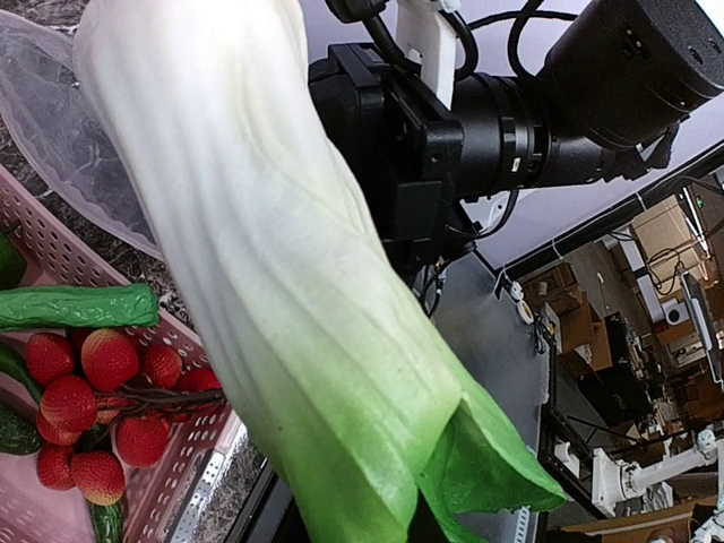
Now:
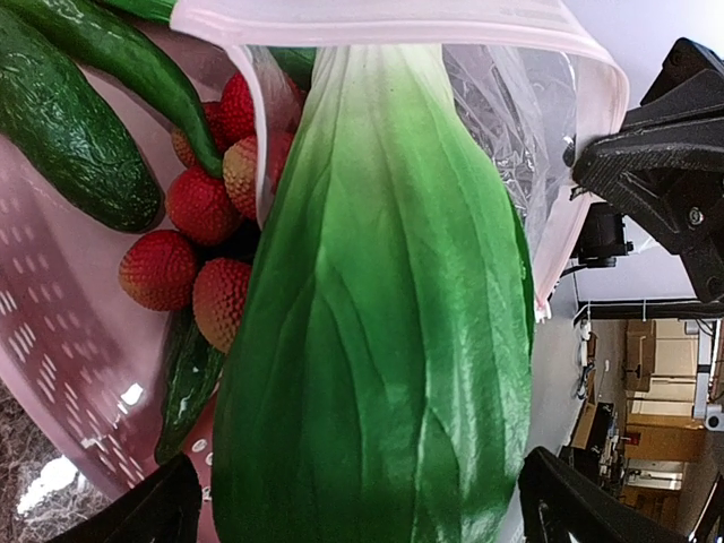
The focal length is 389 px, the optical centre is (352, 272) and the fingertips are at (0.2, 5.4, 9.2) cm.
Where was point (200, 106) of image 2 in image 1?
[22, 364]
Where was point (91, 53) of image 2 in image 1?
out of view
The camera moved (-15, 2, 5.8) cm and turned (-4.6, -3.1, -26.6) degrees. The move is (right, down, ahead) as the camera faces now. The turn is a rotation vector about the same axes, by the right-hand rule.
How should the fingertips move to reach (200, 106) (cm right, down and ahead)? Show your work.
Match in image 1: (22, 364)
Lens distortion: too large to triangulate
Estimated depth ≈ 15.5 cm
Right of the camera ≈ -6.8 cm
Down from the camera ≈ -7.5 cm
Offset = (right, down, depth) − fingertips = (-6.8, -7.5, 15.5) − (0.2, 5.4, 9.2) = (-7.0, -12.9, 6.3) cm
If I closed now, would that point be between the fingertips? no
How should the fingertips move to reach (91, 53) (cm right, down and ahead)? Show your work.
Match in image 1: out of view, so can't triangulate
Estimated depth ≈ 13.0 cm
Right of the camera ≈ -12.0 cm
Down from the camera ≈ -10.0 cm
Offset = (right, down, depth) − fingertips = (-12.0, -10.0, 13.0) − (0.2, 5.4, 9.2) = (-12.2, -15.4, 3.8) cm
If I closed now, would that point be between the fingertips? no
